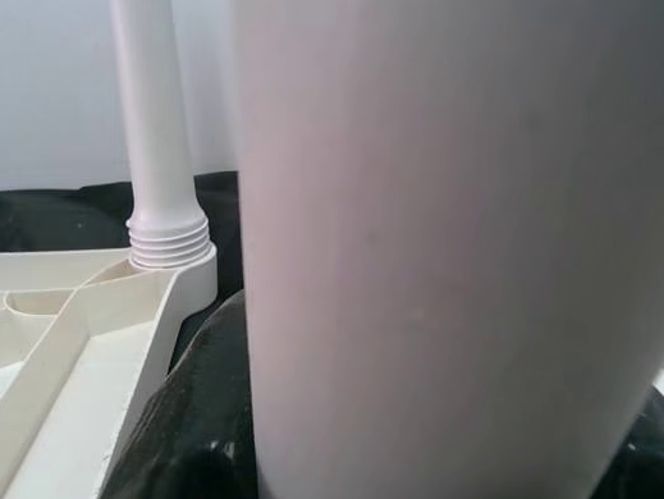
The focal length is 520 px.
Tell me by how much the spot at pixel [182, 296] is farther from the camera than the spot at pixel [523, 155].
approx. 10.4 in
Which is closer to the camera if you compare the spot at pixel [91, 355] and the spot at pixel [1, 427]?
the spot at pixel [1, 427]
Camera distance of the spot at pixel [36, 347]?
approx. 10.1 in
